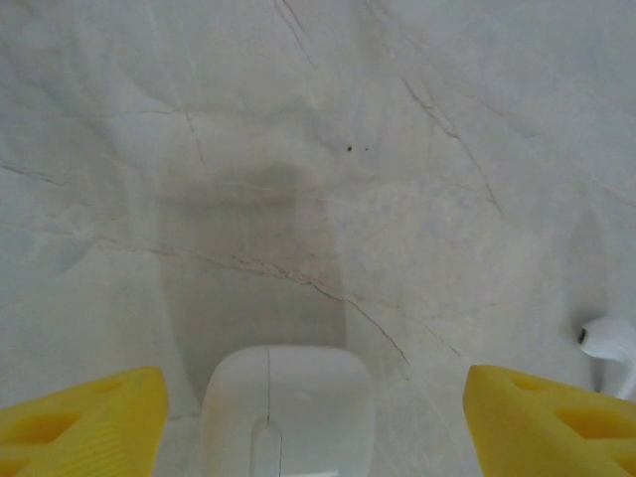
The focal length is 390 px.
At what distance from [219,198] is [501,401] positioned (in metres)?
0.082

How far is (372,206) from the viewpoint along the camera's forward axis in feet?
0.375

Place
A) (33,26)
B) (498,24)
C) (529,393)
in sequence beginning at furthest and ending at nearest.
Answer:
1. (498,24)
2. (33,26)
3. (529,393)

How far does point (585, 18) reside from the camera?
12.1cm

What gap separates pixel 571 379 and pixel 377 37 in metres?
0.128

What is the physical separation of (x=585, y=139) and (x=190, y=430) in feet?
0.497

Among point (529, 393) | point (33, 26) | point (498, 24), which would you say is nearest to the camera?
point (529, 393)

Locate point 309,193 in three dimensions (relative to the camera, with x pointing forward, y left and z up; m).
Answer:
(0.111, 0.001, 0.013)

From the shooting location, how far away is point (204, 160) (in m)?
0.105

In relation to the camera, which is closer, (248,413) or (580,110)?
(248,413)

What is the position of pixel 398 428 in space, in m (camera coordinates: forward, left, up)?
(0.122, -0.027, -0.060)

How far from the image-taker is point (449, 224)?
119 mm

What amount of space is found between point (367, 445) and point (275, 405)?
0.029 metres

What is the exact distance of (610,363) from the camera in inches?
5.27

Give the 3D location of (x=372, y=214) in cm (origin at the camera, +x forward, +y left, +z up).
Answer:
(11.5, -1.8, 0.8)

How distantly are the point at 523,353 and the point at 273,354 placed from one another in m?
0.084

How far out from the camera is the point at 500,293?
0.124m

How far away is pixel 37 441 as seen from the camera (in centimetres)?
6.8

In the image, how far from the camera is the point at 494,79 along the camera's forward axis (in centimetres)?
11.8

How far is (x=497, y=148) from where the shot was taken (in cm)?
12.0

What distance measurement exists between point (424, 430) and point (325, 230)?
72 mm

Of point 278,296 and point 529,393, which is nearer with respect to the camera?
point 529,393
